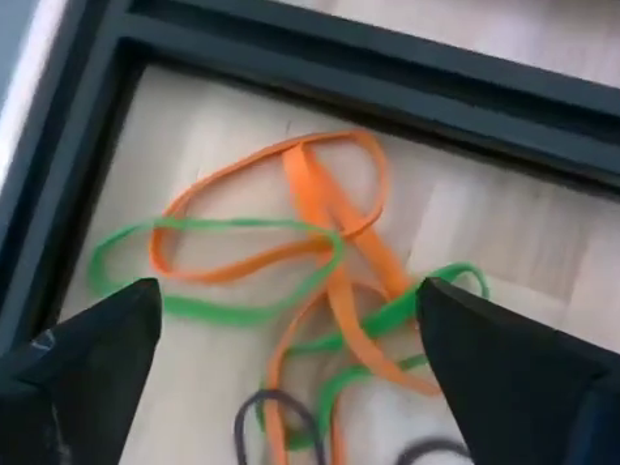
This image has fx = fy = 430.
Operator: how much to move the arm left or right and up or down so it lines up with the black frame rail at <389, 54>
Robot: The planar move that aligns the end effector with the black frame rail at <389, 54> is 2.4 centimetres right and 5.9 centimetres up.
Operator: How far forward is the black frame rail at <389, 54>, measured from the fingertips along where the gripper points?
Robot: In the pointing direction, the distance still to close between the jaws and the black frame rail at <389, 54> is 2.5 centimetres.
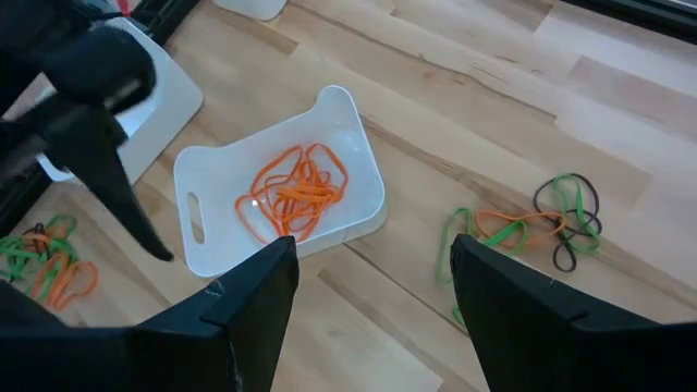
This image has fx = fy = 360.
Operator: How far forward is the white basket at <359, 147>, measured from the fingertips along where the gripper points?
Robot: In the pointing direction, the distance still to close between the jaws and the white basket at <359, 147> is 29.8 centimetres.
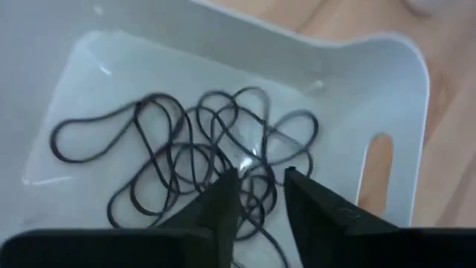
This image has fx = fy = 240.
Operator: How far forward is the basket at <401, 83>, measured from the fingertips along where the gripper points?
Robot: In the pointing direction, the distance still to close between the jaws and the basket at <401, 83> is 2.1 centimetres.
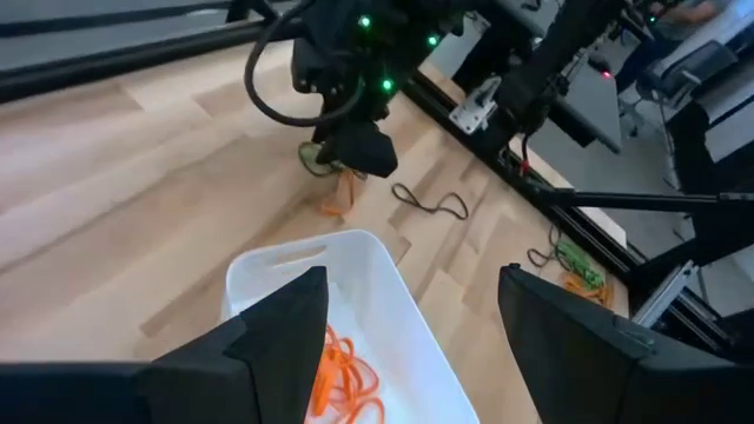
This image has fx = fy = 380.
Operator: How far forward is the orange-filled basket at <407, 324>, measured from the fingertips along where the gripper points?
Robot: In the pointing direction, the distance still to close between the jaws and the orange-filled basket at <407, 324> is 17.5 centimetres.
